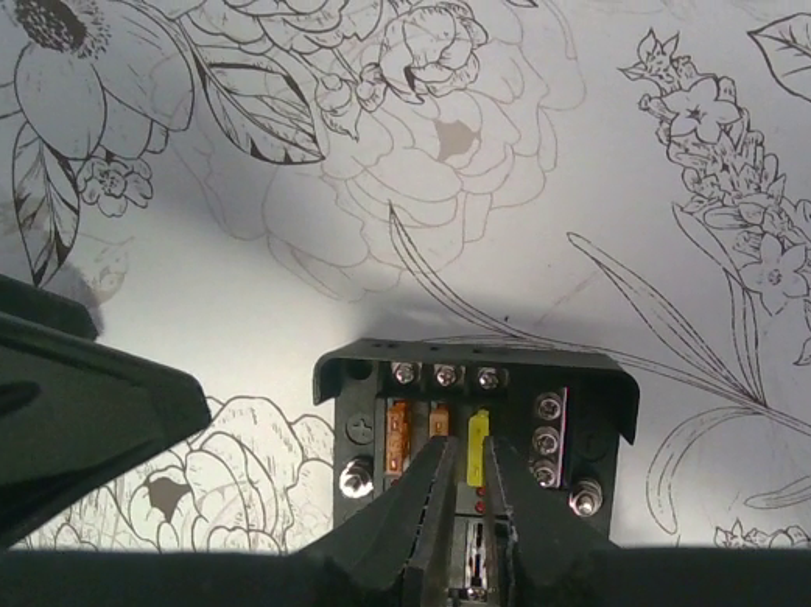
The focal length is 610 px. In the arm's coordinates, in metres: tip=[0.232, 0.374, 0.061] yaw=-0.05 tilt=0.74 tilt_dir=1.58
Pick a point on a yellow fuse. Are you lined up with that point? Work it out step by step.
Yellow fuse: at (481, 421)
Spot straight below the gripper: (462, 430)
Offset right in the picture: about 0.006 m
Offset up in the picture: about 0.003 m
Picture right, in the arm's axes = (cos(yaw), sin(yaw)) = (cos(-0.05), sin(-0.05)) = (0.999, -0.050)
Picture up, in the arm's axes = (-sin(yaw), cos(yaw)) = (0.050, 0.999)
Move = offset right * picture right + offset up * picture up = 0.006 * (0.999, -0.050) + 0.003 * (0.050, 0.999) = (0.006, 0.003) m
Goal = tip + move = (0.232, 0.374) + (0.006, 0.003) = (0.238, 0.377) m
Distance to move = sqrt(0.006^2 + 0.003^2) = 0.007 m
Lined up (within 0.02 m)? 0.007 < 0.02, so yes
